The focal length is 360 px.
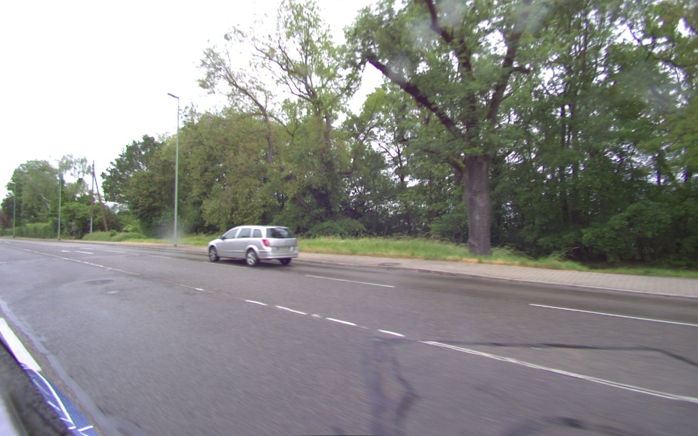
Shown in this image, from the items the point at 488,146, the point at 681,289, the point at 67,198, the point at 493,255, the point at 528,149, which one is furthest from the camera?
the point at 67,198

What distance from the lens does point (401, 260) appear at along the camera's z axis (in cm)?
1452

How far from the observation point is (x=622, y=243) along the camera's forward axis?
2194cm

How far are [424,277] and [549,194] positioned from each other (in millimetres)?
19378

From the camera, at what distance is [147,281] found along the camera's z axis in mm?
9658

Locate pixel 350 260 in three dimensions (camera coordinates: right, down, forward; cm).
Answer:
(30, 179, 1541)

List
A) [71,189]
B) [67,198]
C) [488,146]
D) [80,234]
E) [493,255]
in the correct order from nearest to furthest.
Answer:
[488,146] < [493,255] < [80,234] < [67,198] < [71,189]

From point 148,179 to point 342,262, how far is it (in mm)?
38306

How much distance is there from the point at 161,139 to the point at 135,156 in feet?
39.5

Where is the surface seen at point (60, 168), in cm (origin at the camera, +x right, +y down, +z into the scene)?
(-4401, -723, 5632)

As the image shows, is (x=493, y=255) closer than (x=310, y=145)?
Yes

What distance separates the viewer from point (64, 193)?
55.8m

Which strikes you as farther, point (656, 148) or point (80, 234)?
point (80, 234)

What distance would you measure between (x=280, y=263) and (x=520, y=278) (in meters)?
7.52

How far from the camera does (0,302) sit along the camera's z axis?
23.8 feet

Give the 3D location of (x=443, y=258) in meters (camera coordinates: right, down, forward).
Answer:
(3.78, 1.53, 13.73)

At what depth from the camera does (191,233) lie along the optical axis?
4114 centimetres

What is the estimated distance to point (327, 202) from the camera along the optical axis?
3299 cm

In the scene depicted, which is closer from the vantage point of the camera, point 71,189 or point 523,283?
point 523,283

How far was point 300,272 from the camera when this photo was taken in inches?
475

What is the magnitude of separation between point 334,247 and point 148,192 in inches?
1337

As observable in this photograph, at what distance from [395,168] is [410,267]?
109ft

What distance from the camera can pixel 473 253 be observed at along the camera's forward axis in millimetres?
16395
